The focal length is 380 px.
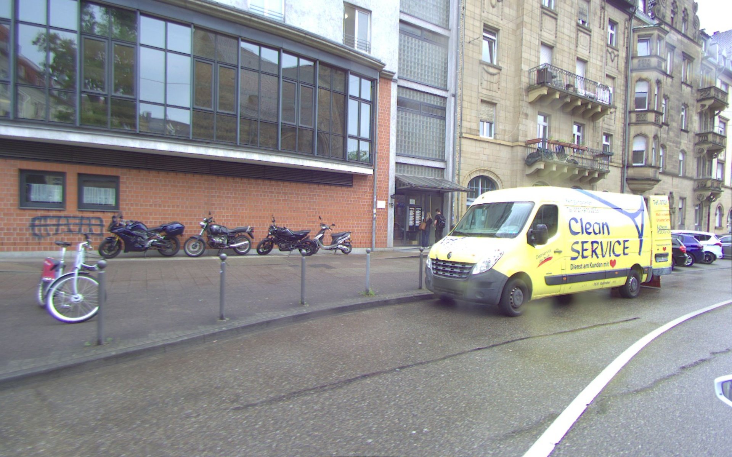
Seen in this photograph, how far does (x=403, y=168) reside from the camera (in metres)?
17.0

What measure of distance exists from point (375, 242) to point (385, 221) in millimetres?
991

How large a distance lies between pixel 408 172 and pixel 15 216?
1353 cm

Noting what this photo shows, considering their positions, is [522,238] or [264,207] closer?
[522,238]

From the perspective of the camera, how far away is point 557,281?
7484 millimetres

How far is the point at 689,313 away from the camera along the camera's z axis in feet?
22.5

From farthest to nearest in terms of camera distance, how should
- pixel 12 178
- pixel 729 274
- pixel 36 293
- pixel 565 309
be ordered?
pixel 729 274 > pixel 12 178 > pixel 565 309 > pixel 36 293

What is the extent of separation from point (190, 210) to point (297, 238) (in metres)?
3.54

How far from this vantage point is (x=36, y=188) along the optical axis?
10.4m

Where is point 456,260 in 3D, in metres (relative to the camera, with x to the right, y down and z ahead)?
(1.62, 0.52, 6.94)

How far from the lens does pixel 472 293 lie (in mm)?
6756

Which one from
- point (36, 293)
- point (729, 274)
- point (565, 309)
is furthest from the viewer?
point (729, 274)

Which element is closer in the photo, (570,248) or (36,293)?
(36,293)

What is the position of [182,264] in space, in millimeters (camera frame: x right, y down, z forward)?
(-4690, 812, 9467)

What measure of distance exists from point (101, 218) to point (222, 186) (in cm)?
351

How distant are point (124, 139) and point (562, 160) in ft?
64.8

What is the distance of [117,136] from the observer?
10384 millimetres

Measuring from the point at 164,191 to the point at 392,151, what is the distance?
8.90 meters

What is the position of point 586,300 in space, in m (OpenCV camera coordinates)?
(4.61, 1.41, 7.95)

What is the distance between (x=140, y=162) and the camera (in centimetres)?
1146

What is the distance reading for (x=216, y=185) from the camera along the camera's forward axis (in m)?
12.6

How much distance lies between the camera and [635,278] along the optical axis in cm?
925
